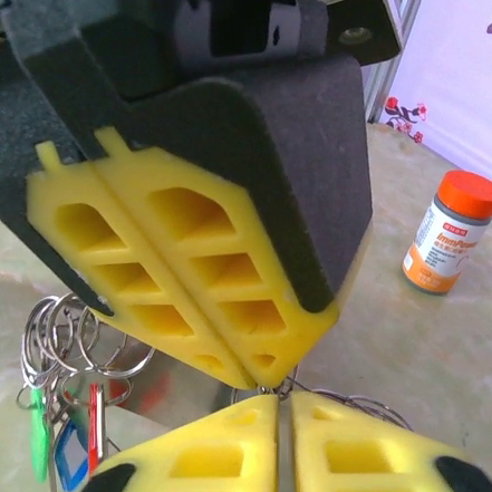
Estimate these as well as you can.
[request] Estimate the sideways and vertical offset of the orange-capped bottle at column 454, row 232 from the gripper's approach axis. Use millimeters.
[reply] 151 millimeters right, then 75 millimeters down
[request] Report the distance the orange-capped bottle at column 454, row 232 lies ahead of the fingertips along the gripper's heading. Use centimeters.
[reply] 27.4 centimeters
